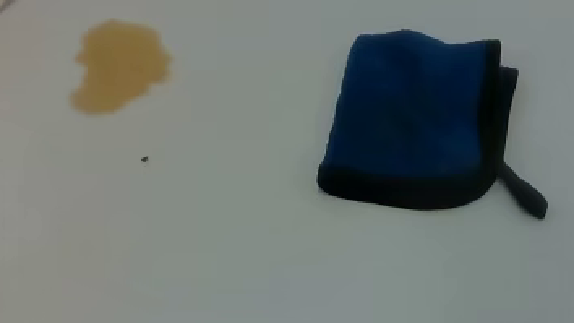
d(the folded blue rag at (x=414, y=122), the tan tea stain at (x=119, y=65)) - 200 millimeters.
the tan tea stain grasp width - 61 millimeters.
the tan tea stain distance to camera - 638 millimeters.
